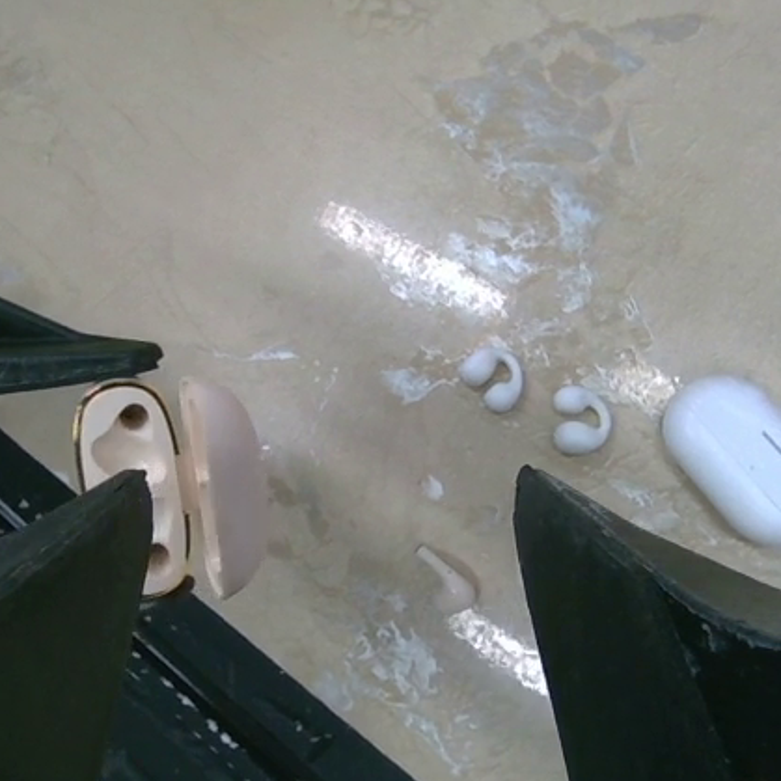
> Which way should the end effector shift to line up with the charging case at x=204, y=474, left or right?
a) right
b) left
b) left
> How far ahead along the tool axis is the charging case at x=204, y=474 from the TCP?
11 mm.
